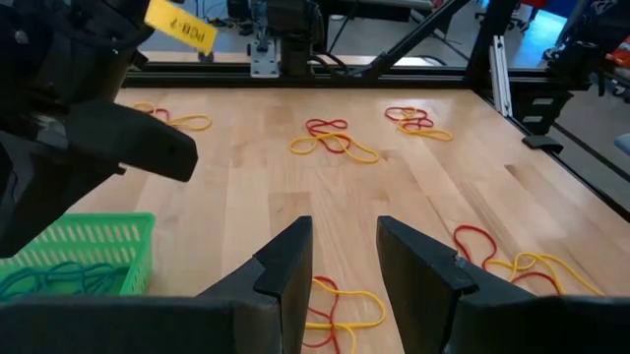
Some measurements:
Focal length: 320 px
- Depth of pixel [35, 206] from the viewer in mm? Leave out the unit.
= 178
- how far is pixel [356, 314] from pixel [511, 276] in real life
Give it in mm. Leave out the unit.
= 159
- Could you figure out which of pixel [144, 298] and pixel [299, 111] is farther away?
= pixel [299, 111]
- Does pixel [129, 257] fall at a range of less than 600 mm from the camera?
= yes
